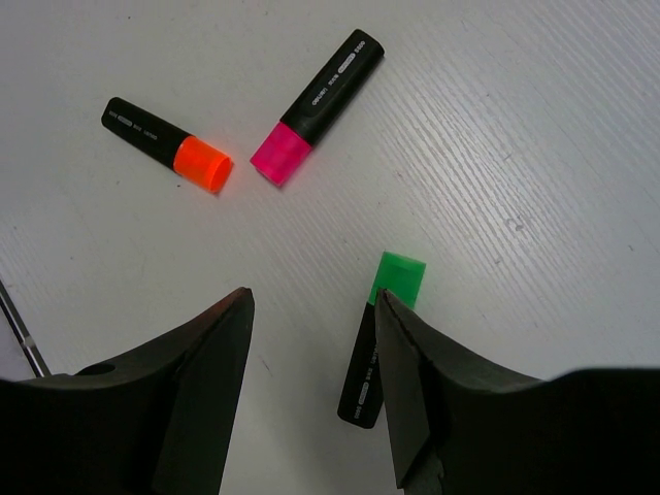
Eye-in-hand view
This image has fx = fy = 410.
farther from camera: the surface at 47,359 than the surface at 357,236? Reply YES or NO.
YES

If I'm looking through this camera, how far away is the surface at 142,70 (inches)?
11.5 inches.

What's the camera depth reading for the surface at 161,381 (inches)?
Around 2.8 inches.

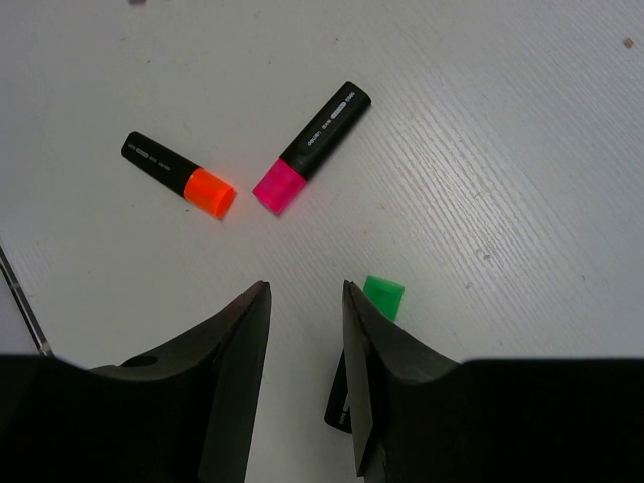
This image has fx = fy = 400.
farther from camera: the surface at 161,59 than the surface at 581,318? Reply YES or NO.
YES

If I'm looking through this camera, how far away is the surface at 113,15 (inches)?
13.3 inches.

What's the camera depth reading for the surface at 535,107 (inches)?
Around 10.0 inches.

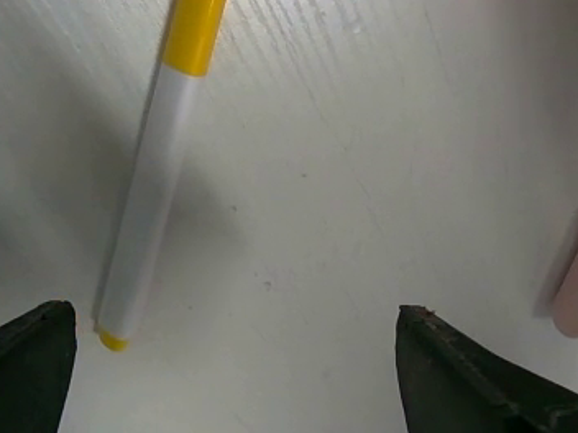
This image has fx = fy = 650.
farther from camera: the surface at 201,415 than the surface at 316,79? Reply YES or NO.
YES

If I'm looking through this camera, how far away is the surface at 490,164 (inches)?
9.5 inches.

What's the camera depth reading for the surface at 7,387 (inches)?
Around 4.2 inches.

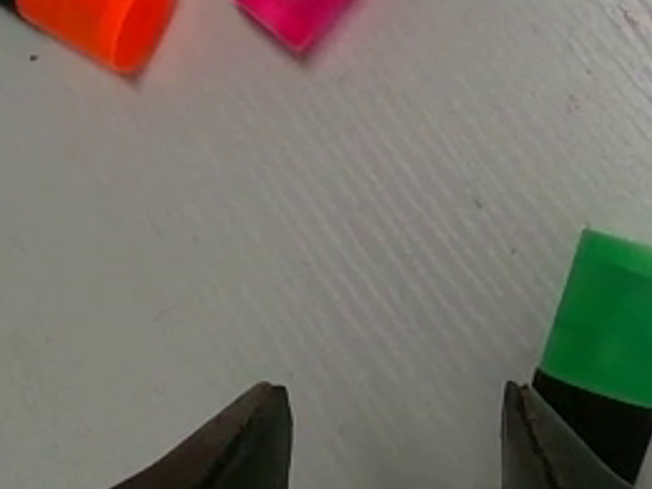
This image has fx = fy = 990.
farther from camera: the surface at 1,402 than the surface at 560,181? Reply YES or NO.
YES

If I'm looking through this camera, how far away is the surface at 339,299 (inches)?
9.3 inches.

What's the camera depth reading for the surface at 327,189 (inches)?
Around 9.4 inches.

